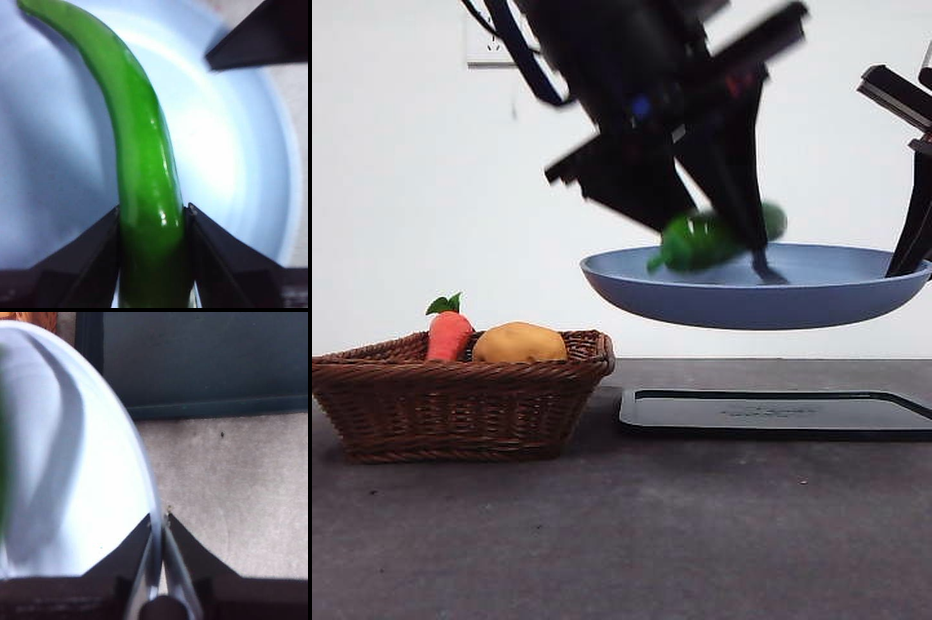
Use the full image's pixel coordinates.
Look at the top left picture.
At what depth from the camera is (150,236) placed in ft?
0.353

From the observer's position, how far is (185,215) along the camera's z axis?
0.403 ft

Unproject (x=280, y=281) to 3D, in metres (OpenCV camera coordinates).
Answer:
(0.024, 0.024, 0.055)

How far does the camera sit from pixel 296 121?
0.317 metres

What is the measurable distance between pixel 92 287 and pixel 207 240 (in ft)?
0.127

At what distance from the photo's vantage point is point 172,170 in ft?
0.396

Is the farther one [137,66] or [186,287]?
[137,66]

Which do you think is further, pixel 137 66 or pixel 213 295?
pixel 137 66

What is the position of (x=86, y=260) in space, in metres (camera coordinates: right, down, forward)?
(-0.019, 0.030, 0.083)

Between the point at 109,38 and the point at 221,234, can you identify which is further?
the point at 109,38

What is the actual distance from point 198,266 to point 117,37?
0.114 meters

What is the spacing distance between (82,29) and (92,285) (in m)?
0.122

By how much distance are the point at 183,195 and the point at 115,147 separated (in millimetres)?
111

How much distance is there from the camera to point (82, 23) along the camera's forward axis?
0.152 metres

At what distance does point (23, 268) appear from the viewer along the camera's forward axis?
0.572ft

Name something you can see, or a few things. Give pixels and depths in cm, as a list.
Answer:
- pepper [138, 141]: 12.0 cm

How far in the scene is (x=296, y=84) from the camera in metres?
0.332

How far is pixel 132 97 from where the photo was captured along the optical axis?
0.128 metres
